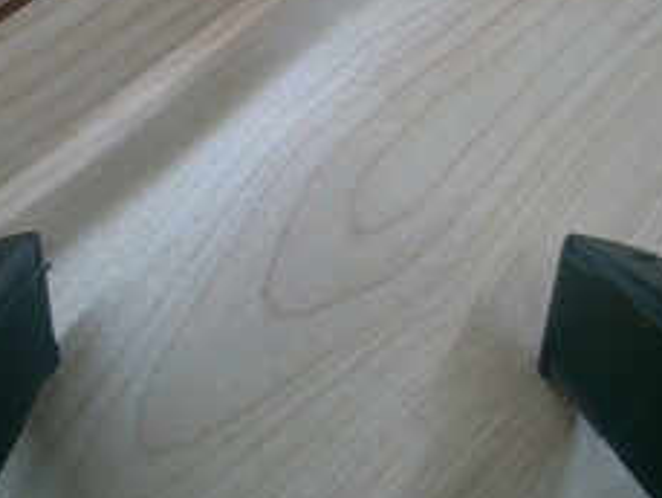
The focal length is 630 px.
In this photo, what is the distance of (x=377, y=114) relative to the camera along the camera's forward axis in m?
0.124

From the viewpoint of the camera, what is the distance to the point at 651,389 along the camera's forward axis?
0.075 metres

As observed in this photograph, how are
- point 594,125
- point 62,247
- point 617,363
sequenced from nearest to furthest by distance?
point 617,363 → point 62,247 → point 594,125

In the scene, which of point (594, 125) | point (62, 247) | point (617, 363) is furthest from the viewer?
point (594, 125)

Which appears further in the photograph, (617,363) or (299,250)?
(299,250)

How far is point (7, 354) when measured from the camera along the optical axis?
0.239 ft

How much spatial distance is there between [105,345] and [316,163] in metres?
0.050

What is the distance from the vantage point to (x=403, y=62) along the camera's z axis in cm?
13.1

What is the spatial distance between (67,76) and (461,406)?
95 mm

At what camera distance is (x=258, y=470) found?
9.1 cm

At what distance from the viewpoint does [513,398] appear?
0.333 feet

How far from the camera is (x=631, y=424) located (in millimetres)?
79

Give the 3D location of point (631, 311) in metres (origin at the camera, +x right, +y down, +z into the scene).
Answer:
(0.035, 0.007, 0.078)

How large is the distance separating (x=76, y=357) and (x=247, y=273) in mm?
31

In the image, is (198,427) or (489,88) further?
(489,88)

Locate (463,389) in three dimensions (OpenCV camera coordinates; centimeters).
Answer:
(2.1, 2.2, 10.1)

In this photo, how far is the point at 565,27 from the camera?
0.141 metres

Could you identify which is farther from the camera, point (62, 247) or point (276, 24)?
point (276, 24)

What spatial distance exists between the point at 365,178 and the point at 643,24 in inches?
2.87

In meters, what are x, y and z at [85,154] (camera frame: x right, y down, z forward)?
(-0.046, -0.018, 0.113)

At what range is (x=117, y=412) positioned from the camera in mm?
92

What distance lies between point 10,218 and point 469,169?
8.4cm

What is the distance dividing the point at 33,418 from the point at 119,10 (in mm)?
86
